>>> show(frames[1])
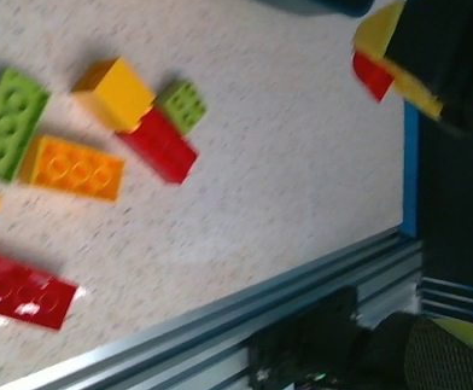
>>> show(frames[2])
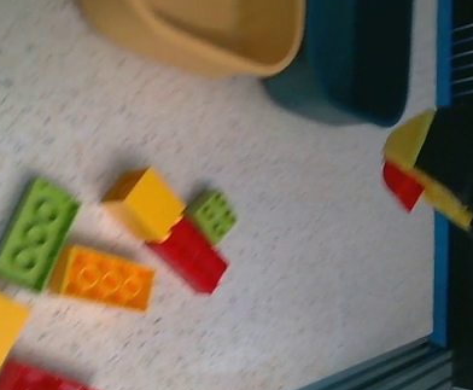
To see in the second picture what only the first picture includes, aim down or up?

Down

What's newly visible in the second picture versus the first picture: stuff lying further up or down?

Up

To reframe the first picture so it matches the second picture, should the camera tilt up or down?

Up

